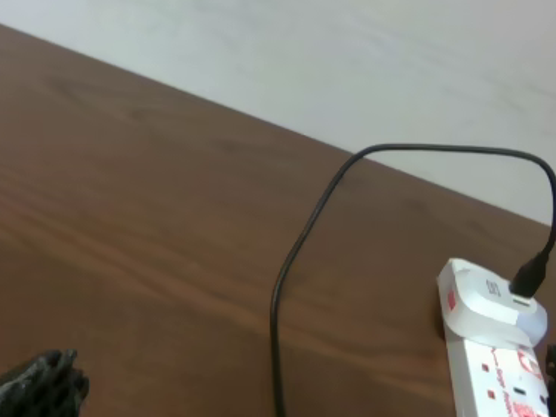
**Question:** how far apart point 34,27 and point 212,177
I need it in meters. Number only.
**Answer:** 0.367

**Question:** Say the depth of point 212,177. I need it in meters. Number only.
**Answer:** 0.460

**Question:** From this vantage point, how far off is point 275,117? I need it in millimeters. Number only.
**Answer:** 622

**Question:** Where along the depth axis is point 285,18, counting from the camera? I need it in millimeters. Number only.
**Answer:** 561

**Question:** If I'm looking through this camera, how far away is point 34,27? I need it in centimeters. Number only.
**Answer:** 63.3

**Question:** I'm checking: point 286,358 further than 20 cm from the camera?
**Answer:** Yes.

